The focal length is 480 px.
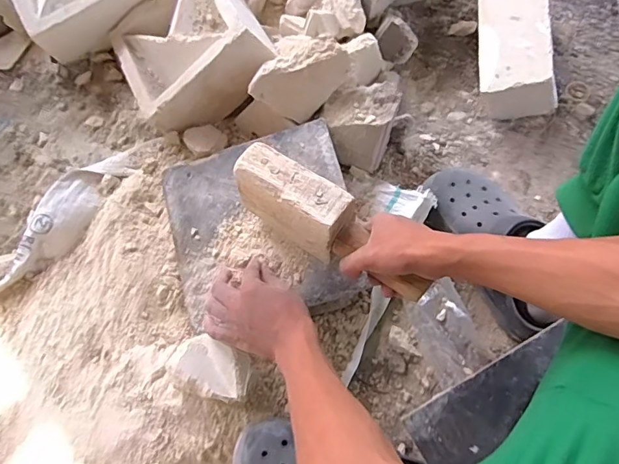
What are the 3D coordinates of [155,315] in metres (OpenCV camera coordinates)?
(-0.198, 0.107, 0.625)

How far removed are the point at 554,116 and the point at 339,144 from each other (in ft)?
1.15

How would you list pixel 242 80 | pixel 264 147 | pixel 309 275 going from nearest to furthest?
pixel 264 147 < pixel 309 275 < pixel 242 80

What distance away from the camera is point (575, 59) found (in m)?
0.76

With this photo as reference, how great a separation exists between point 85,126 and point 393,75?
0.49m

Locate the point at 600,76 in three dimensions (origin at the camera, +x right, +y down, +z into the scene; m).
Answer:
(0.472, -0.253, 0.747)

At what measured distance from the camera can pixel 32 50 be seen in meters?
0.78

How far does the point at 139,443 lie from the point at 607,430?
489 millimetres

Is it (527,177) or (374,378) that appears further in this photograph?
(527,177)

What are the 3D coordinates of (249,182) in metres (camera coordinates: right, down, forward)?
(-0.067, -0.056, 0.541)

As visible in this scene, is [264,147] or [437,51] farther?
[437,51]

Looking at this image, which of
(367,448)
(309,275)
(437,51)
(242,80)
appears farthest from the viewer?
(437,51)

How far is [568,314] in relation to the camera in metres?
0.38

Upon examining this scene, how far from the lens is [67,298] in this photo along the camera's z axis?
667mm

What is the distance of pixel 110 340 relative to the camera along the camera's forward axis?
623 millimetres

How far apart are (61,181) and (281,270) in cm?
35.2

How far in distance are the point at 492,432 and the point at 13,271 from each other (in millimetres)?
661

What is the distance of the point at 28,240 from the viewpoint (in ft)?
2.25

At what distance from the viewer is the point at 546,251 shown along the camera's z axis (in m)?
0.39

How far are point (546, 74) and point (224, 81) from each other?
451mm

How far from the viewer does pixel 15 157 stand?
74.5 centimetres

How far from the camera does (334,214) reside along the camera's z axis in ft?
1.63

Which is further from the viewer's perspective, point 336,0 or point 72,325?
point 336,0
